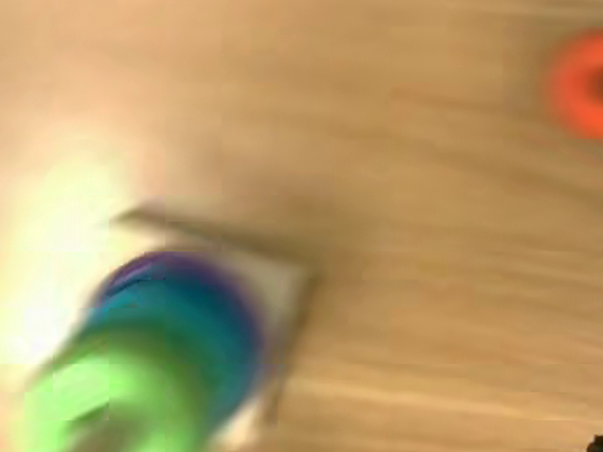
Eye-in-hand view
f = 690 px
Estimate the distance from the camera to the spot at pixel (11, 277). Report lengths in m.
Answer: 0.312 m
Estimate the distance from the camera to the spot at pixel (401, 241). Report lengths in m.
Answer: 0.301 m
Estimate the distance from the camera to the spot at pixel (394, 145). Report lengths in m.
Answer: 0.295 m
Estimate the distance from the camera to the spot at pixel (385, 250). Report lengths in m.
Answer: 0.302 m
Estimate the distance from the camera to the spot at pixel (53, 176). Report lengths in m.
Answer: 0.304 m
Estimate the distance from the camera to the spot at pixel (552, 393). Report lengths in m.
Answer: 0.308 m
